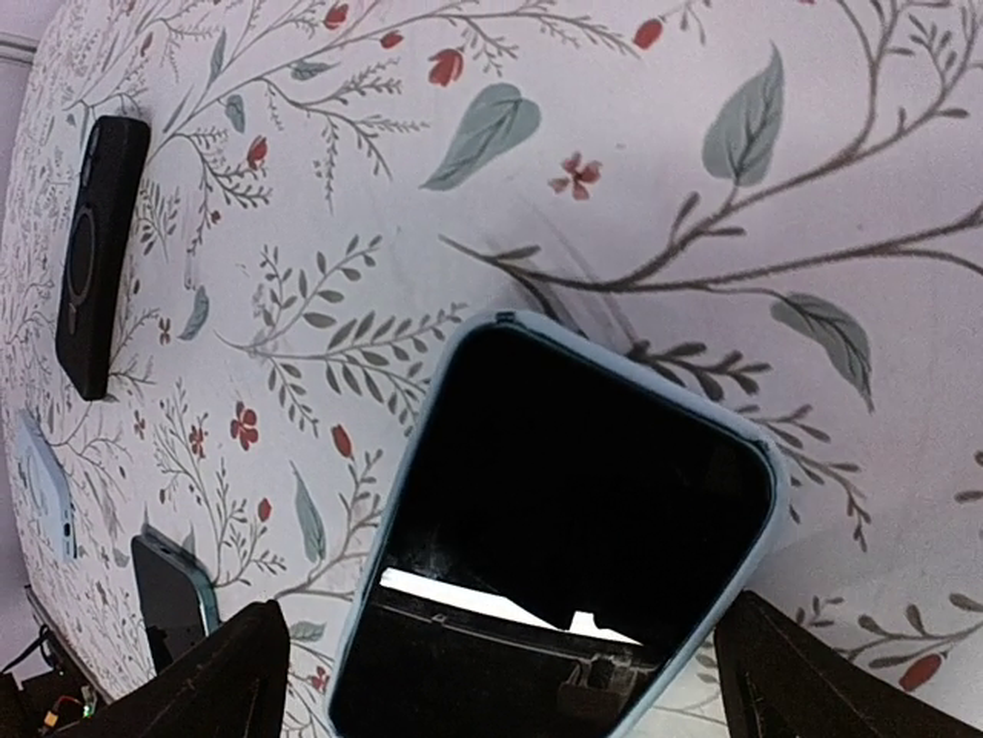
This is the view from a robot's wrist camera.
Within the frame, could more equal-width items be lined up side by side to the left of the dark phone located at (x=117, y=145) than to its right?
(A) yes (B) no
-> B
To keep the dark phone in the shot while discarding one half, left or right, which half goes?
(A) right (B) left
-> A
